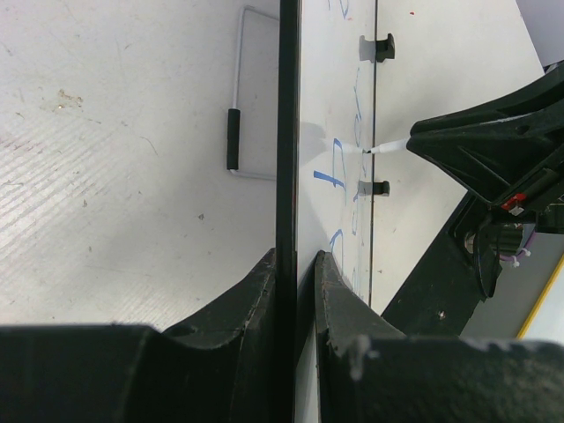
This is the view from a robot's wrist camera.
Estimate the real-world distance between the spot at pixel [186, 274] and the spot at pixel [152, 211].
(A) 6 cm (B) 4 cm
A
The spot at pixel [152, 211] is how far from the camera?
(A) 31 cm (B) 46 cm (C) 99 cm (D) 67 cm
A
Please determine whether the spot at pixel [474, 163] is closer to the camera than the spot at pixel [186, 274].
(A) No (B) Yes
B
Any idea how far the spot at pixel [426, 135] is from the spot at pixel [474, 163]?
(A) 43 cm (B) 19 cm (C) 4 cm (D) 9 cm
C
